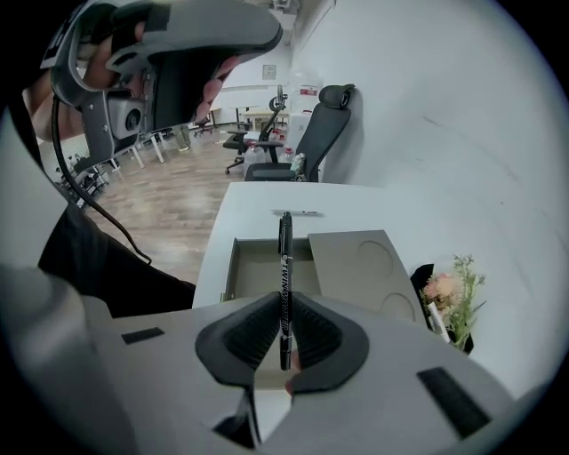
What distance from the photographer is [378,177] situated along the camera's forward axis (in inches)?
20.41

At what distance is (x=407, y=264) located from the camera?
26.5cm

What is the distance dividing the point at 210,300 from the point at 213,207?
1.373 meters

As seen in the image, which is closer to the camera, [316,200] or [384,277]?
[384,277]

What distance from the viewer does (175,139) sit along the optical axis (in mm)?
2306

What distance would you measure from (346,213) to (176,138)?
148.69 inches

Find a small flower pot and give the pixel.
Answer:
(450, 293)

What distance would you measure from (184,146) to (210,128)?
152.7 cm

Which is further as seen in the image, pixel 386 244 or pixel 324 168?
pixel 324 168

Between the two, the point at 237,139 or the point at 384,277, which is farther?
the point at 237,139

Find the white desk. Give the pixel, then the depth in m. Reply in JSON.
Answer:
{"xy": [240, 200], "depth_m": 0.365}

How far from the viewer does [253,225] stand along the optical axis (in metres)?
0.313

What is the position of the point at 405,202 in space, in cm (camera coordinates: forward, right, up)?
(38.3, 42.4, 8.7)

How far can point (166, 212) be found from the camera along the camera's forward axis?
1235 millimetres

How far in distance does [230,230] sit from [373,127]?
757 mm

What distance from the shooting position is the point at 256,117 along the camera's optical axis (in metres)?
1.897

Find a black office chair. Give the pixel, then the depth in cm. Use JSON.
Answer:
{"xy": [321, 124], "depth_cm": 77.8}

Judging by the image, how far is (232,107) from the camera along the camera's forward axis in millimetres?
2991

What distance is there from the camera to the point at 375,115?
17.97 inches

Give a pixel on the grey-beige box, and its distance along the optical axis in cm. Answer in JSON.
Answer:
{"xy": [252, 266], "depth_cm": 24.7}

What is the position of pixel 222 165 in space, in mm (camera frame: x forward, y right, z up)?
(1932, -1047, 981)

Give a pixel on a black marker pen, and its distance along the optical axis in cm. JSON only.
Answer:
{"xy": [284, 266], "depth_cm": 11.6}
